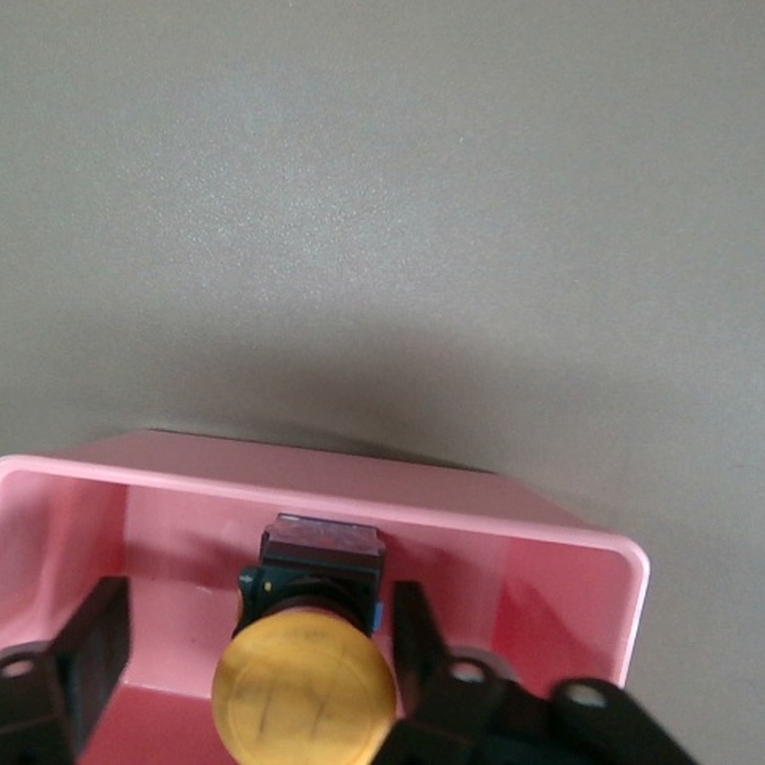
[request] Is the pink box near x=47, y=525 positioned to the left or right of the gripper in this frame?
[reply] left
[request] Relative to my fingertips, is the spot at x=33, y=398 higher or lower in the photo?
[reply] higher
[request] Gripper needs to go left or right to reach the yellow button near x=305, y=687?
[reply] right
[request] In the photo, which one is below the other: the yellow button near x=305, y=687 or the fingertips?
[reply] the yellow button near x=305, y=687
